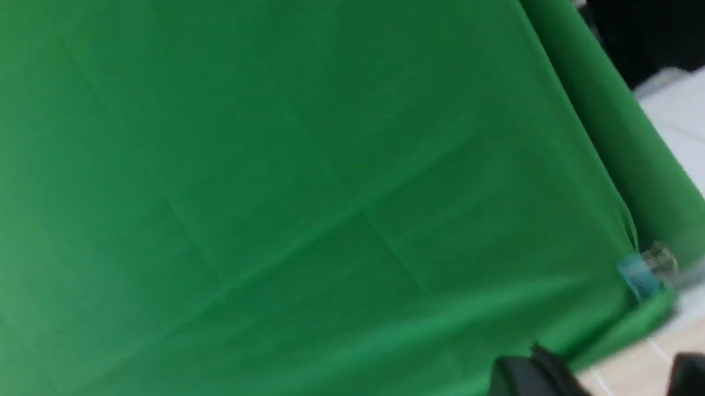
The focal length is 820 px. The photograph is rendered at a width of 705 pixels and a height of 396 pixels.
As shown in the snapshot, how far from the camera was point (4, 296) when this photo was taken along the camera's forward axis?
26.59 inches

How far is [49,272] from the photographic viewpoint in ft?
2.189

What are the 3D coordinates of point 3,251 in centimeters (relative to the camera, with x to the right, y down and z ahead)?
(-29.0, 4.5, 66.3)

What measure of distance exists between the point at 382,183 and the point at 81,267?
0.258 metres

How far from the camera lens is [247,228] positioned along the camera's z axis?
650 mm

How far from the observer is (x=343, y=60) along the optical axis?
608mm

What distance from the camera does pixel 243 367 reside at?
685mm

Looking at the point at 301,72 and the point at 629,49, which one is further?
the point at 629,49

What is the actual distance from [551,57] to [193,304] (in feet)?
1.115

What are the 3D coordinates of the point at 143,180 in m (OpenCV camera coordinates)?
(-0.165, -0.014, 0.641)

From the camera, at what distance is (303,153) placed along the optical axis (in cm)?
63.0

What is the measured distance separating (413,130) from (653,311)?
222 mm

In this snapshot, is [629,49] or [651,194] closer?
[651,194]

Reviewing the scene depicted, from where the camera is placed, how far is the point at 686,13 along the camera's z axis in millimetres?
1601

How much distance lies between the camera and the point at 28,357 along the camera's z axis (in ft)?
2.268

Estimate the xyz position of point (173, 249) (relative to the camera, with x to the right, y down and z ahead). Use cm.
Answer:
(-14.5, 4.2, 65.8)

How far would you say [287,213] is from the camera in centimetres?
64.4

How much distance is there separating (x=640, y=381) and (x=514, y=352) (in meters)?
0.100

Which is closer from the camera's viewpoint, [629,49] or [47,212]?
[47,212]

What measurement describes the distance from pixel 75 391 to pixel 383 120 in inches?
13.98

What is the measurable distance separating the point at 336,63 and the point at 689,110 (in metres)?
0.643
